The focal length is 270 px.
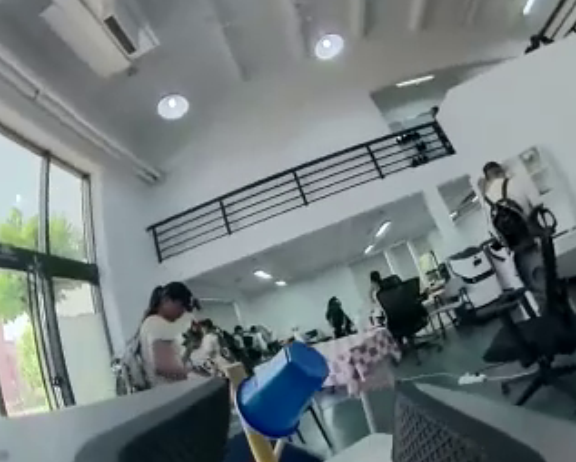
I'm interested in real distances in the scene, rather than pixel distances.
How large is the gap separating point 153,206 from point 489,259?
6.167 metres

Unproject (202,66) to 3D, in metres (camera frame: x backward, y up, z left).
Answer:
(-4.951, 3.242, 1.705)

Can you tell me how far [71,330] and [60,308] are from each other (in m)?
0.325

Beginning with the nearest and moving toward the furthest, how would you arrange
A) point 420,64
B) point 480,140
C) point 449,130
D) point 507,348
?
point 507,348, point 480,140, point 449,130, point 420,64

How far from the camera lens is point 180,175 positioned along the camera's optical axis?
556.6cm

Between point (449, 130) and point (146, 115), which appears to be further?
point (146, 115)

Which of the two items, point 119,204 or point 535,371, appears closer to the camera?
point 535,371

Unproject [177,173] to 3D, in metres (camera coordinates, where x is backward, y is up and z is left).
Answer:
(-5.590, 1.212, 2.329)

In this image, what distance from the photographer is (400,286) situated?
3.623m

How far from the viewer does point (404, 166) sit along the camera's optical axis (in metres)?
5.162

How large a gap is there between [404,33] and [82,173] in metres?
7.529

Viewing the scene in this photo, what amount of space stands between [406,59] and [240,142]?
4214mm

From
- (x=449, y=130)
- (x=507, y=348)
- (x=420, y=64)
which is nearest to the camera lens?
(x=507, y=348)

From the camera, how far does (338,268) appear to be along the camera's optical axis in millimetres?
7373

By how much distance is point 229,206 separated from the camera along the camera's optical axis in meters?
5.186

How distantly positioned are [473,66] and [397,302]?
6.151 m

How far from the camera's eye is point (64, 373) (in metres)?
2.570

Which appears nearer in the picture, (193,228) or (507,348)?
(507,348)

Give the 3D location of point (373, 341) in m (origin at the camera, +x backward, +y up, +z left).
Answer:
(-1.924, -0.834, -0.643)

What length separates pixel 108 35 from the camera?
3030mm

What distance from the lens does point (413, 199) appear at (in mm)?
4793

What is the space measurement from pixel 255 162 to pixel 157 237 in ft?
8.047

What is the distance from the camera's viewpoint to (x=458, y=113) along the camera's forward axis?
13.202 feet
